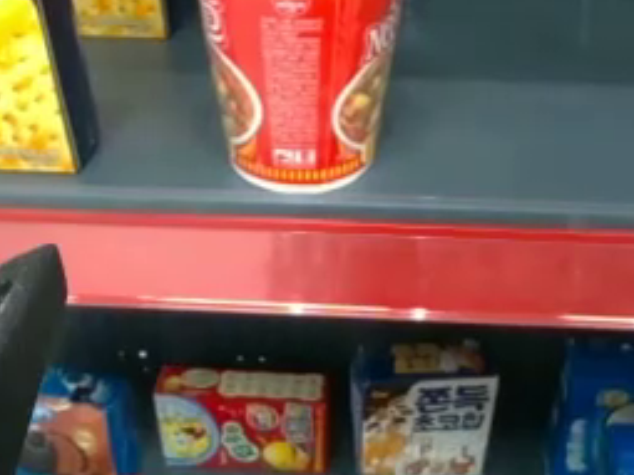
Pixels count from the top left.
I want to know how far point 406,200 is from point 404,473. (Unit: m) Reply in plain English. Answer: Point 406,200 and point 404,473 are 0.361m apart.
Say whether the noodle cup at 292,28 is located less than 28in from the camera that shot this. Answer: yes
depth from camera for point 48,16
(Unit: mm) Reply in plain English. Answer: Along the camera's viewing axis, point 48,16 is 313mm out.
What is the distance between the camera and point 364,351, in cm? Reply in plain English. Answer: The distance from the camera to point 364,351 is 61.4cm.
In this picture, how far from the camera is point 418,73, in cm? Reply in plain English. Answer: Point 418,73 sits 42.4cm from the camera.
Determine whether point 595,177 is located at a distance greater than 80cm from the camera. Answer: no
